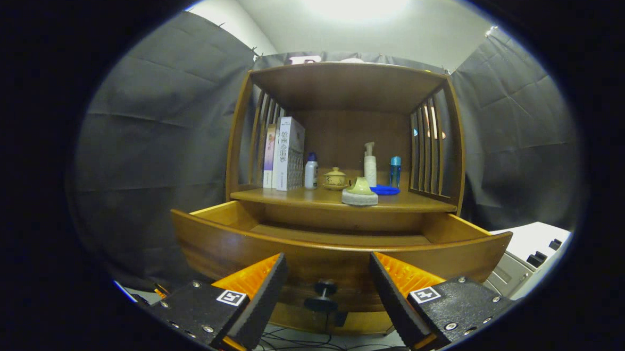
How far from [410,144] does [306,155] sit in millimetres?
431

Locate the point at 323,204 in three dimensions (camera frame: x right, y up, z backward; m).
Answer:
(0.020, -0.064, -0.336)

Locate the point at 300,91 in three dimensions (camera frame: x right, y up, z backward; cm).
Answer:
(-4.4, 32.3, -52.1)

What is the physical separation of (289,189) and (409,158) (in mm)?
490

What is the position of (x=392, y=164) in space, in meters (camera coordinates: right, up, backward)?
(0.273, 0.046, -0.550)

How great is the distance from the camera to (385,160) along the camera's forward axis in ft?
2.115

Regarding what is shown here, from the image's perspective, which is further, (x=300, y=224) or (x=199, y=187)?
(x=199, y=187)

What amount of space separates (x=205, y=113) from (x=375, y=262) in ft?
3.725

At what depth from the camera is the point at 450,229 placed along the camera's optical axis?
268mm

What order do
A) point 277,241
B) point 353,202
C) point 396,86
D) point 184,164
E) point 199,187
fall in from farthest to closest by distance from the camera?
point 199,187 → point 184,164 → point 396,86 → point 353,202 → point 277,241

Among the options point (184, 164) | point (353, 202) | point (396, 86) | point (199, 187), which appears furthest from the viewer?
point (199, 187)

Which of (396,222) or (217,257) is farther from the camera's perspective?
(396,222)

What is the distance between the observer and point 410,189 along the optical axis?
0.597 m

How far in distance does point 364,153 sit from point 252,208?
1.431ft

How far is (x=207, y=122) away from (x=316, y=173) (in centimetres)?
79.7

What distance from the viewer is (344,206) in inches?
12.89

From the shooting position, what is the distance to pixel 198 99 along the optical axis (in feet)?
2.530

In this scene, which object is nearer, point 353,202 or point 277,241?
point 277,241

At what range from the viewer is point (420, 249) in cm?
13.7

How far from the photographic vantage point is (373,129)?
2.147ft

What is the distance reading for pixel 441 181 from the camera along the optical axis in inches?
14.73

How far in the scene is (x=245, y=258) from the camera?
173 mm

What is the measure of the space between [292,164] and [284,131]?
0.119 metres
